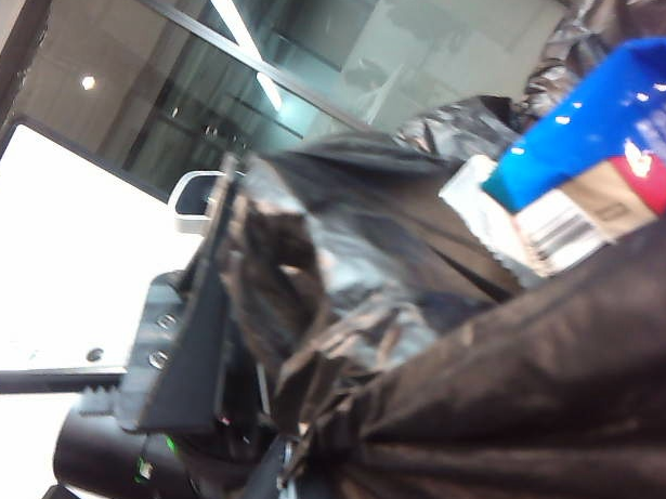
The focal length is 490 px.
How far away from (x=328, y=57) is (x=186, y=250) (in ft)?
6.684

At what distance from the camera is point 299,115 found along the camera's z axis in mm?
2657

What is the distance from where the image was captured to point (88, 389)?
173mm

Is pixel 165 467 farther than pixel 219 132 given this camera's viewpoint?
No

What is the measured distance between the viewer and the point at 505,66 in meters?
2.475

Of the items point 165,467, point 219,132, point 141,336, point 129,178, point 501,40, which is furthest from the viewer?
point 219,132

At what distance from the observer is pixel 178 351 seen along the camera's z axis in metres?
0.141

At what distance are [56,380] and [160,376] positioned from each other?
2.25 inches

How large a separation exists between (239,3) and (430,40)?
1.059 metres

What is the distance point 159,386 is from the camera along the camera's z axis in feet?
0.461

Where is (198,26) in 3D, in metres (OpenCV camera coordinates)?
(-0.688, -1.144, 2.530)

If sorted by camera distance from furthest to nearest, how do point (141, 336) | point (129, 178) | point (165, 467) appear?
point (129, 178) → point (165, 467) → point (141, 336)

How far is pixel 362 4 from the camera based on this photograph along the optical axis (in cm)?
259.2

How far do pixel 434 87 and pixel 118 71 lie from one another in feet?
5.976

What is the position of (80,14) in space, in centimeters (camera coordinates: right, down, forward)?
(-127.1, -118.4, 248.6)

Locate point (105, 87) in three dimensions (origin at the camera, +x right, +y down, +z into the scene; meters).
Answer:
(-1.324, -0.946, 2.883)

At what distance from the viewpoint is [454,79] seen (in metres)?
2.487

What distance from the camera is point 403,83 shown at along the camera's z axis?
8.186 feet

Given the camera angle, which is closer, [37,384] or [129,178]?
[37,384]

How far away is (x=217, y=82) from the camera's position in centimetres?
288.4

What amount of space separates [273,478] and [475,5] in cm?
274.4

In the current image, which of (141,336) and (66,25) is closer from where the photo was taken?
(141,336)

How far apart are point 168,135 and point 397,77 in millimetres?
1429
